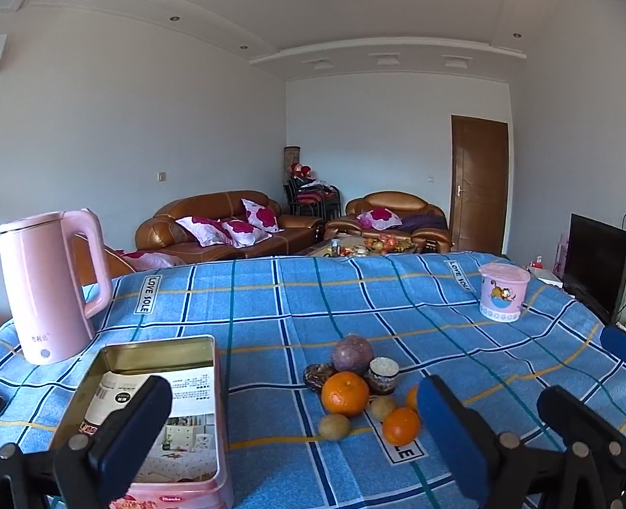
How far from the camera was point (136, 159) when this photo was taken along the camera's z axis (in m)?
2.270

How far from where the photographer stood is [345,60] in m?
3.581

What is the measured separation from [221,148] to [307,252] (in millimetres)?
1697

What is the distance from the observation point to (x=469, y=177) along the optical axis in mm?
3840

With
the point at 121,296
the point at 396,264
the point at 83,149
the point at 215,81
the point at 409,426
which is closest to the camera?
the point at 409,426

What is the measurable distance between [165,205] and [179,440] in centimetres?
286.0

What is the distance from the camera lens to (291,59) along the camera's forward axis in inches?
140.73

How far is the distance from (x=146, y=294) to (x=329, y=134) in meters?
4.465

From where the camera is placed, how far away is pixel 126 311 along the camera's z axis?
1.405ft

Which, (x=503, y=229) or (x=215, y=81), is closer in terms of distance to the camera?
(x=215, y=81)

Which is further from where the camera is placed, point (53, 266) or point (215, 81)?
point (215, 81)

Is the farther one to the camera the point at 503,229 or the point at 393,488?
the point at 503,229

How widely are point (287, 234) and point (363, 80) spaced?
2.903 m

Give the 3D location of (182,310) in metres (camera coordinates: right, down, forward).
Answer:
(-0.213, 0.087, 0.445)

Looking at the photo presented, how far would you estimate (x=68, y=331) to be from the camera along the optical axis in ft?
1.031

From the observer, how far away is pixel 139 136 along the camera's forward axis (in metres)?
2.254

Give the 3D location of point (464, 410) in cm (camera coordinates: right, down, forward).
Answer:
(5.0, 4.8, 7.6)

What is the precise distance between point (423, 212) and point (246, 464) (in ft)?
12.814

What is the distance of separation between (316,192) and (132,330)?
3858 millimetres

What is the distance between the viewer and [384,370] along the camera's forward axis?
11.33 inches

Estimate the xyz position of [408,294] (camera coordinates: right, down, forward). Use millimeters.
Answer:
(178, 70, 527)

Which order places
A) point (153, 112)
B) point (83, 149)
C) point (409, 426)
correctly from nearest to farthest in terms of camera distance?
point (409, 426) < point (83, 149) < point (153, 112)

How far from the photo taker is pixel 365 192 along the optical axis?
4410mm
